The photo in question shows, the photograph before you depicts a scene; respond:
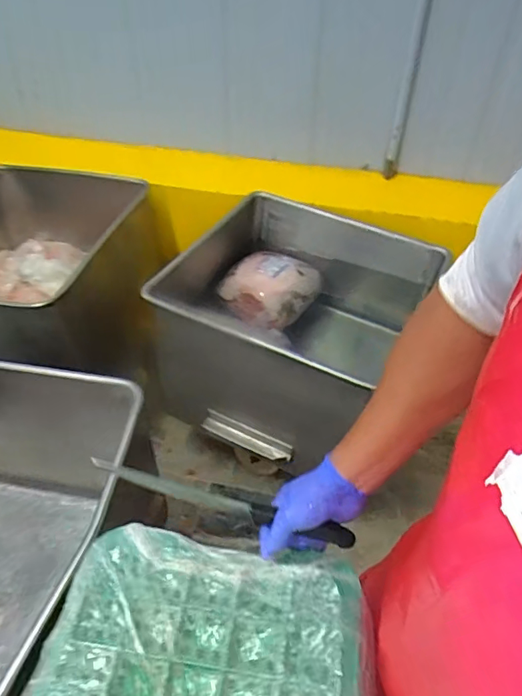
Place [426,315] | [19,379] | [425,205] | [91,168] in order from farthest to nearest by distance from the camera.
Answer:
1. [91,168]
2. [425,205]
3. [19,379]
4. [426,315]

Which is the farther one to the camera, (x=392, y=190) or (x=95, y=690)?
(x=392, y=190)

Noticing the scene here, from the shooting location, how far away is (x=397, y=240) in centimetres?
151.3

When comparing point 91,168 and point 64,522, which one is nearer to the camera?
point 64,522

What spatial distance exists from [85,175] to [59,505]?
42.95 inches

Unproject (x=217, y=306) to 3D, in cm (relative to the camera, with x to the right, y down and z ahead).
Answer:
(-12.1, -11.5, 141.6)

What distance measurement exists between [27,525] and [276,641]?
98.0 centimetres

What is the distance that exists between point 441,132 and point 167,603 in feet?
4.249

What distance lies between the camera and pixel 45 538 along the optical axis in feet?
4.263

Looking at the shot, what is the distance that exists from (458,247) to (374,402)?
1.085 metres

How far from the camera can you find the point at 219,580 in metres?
0.630

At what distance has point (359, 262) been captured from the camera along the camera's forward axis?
62.24 inches

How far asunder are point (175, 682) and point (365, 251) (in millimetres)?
1274

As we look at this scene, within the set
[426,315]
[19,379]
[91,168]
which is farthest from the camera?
[91,168]

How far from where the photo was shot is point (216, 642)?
1.933 feet

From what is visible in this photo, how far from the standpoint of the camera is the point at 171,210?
1.581 meters

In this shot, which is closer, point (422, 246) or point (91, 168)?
point (422, 246)

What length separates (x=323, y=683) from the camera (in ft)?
1.788

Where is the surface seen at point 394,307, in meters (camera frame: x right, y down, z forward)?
(0.417, -0.126, 1.575)

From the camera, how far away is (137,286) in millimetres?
1541

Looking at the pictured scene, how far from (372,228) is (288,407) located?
62.8 centimetres

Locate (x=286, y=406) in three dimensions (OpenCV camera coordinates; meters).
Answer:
(0.064, 0.149, 1.287)

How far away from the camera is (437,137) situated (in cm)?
135.3
